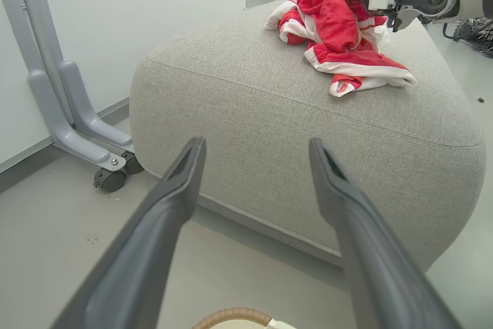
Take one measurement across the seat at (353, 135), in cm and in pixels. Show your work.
Actual size ≈ 51.6 cm
Edge pixels: (130, 100), (485, 157)
Size in the image = sqrt((485 - 130)^2 + (157 - 100)^2) = 360 px
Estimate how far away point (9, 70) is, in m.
0.48
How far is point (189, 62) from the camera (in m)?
0.40
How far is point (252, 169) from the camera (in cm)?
37.8
